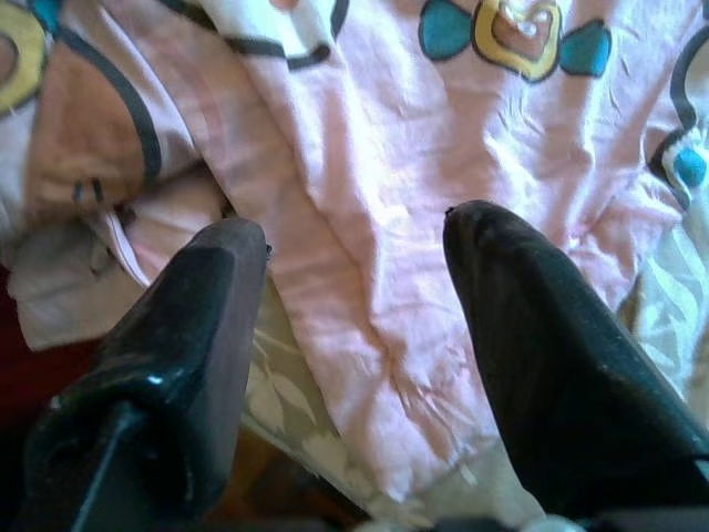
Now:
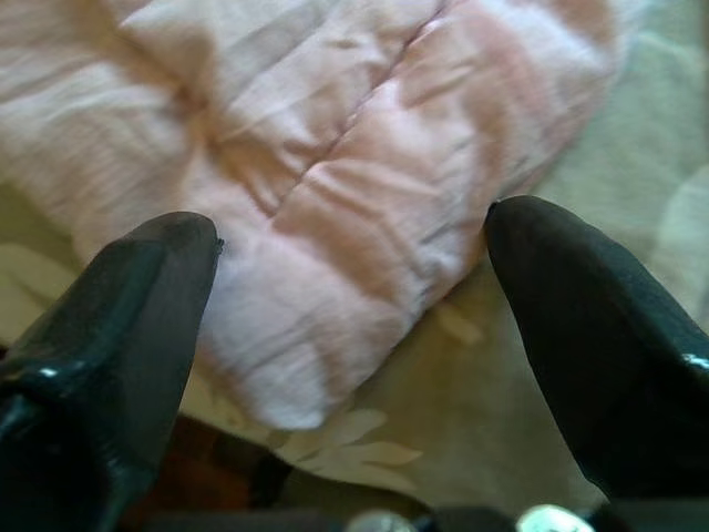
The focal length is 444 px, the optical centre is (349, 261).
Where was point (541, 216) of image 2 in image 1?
on the gripper
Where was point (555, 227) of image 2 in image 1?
on the gripper
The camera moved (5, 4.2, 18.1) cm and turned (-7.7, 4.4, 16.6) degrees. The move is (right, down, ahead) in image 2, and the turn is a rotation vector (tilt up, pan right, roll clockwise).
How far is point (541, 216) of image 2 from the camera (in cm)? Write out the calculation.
Match in image 1: it moves with the camera, so can't triangulate
Depth ~ 8.3 cm
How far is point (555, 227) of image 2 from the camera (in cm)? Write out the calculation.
Match in image 1: it moves with the camera, so can't triangulate
Depth ~ 7.9 cm
